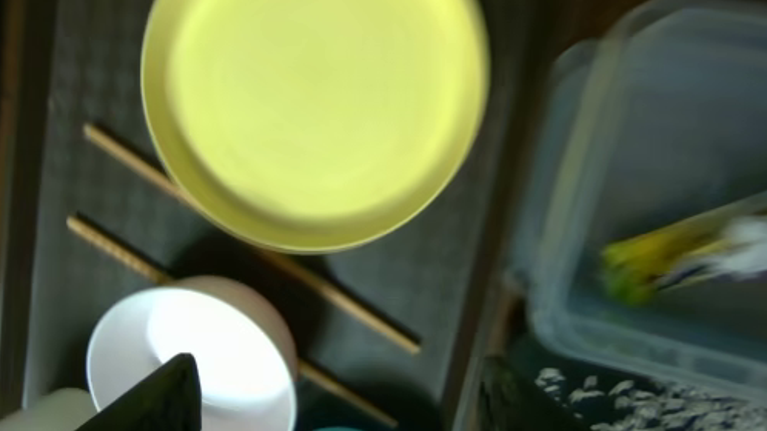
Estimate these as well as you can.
- How far must I translate sideways so my jaws align with the bowl seen at (205, 317)?
[A] right 81 mm
[B] left 81 mm
- B
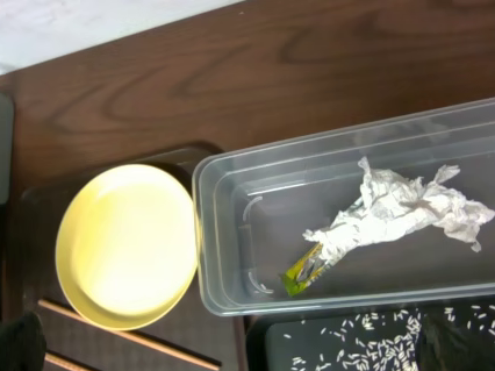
- How far must I translate sideways so my jaws align with the bowl seen at (127, 254)?
[A] right 116 mm
[B] left 116 mm
- B
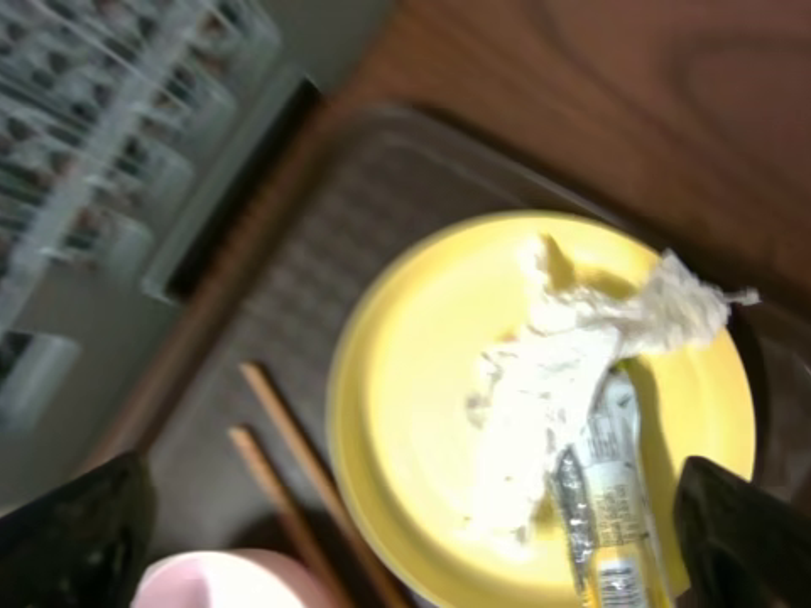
- How far must I translate sideways so my jaws align with the plate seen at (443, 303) (mm)?
- right 17 mm
